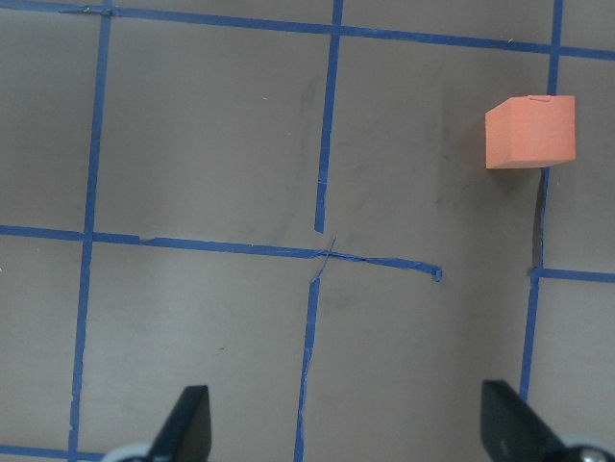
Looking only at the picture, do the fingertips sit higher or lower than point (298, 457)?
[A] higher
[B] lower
A
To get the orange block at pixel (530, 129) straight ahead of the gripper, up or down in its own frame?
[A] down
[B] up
B
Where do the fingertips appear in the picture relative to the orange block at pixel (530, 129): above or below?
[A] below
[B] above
A
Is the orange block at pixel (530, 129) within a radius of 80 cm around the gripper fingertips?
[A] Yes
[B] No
A
